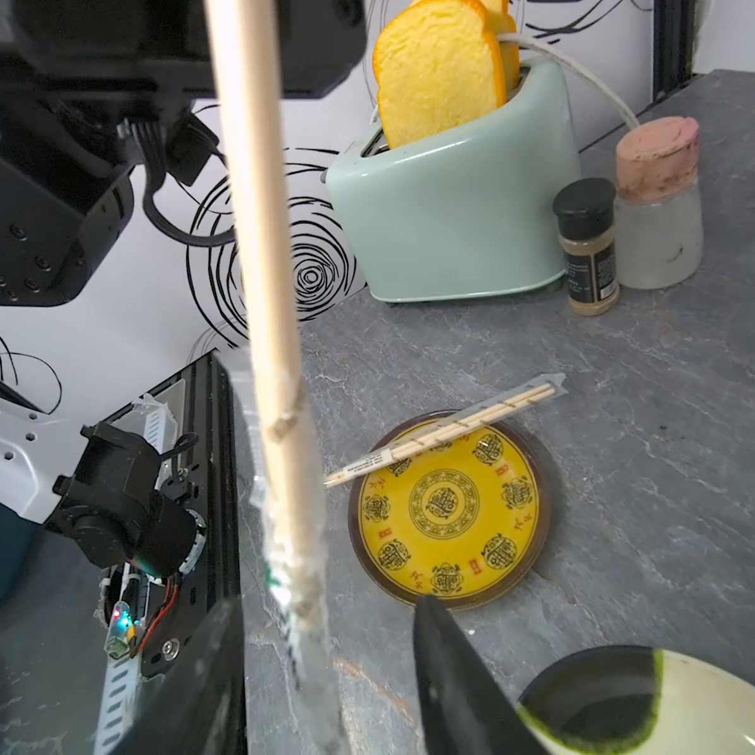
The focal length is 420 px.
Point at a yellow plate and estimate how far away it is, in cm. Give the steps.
Location: (453, 512)
Endpoints: (362, 563), (543, 492)
Apparent size = √((543 − 362)² + (563 − 492)²) = 194 px
True size ≈ 13.8 cm
Depth = focal length × true size ÷ apparent size = 420 × 13.8 ÷ 194 = 29.9 cm
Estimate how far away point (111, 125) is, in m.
0.155
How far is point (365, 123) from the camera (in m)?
0.534
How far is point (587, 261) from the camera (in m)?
0.337
